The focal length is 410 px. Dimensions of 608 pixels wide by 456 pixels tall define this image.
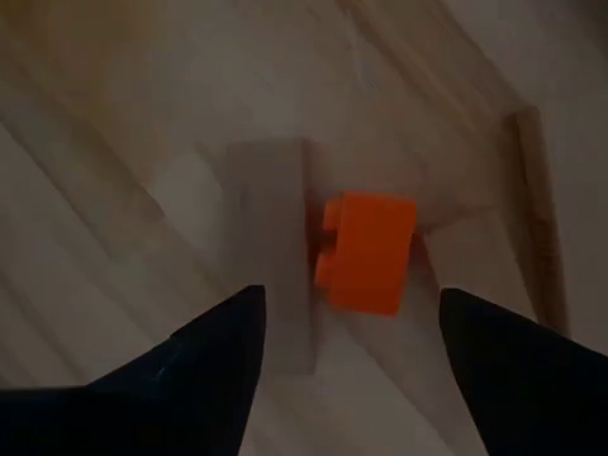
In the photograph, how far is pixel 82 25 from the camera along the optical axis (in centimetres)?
14.4

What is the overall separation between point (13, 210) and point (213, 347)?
5.06 inches

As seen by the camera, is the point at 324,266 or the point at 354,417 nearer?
the point at 324,266

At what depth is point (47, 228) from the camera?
15.5 centimetres

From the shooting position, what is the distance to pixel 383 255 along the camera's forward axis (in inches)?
4.36

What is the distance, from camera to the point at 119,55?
0.14 meters

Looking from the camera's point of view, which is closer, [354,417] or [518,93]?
[518,93]

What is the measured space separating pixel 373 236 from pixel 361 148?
4.0 cm

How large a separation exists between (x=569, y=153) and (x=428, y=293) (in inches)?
2.53

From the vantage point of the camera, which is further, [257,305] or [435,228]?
[435,228]

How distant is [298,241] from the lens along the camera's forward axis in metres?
0.14

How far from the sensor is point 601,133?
0.13 meters

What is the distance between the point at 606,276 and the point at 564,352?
0.09 m

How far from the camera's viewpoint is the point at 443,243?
0.13 m

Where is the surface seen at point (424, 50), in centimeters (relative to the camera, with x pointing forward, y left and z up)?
(13.2, -3.9, 5.7)

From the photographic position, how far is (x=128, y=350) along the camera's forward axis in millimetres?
157

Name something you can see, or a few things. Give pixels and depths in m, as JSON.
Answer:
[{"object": "small orange brick", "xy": [367, 251], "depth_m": 0.111}, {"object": "tan wooden block", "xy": [276, 253], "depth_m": 0.135}]

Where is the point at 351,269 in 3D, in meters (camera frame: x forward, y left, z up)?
(0.112, -0.013, -0.011)
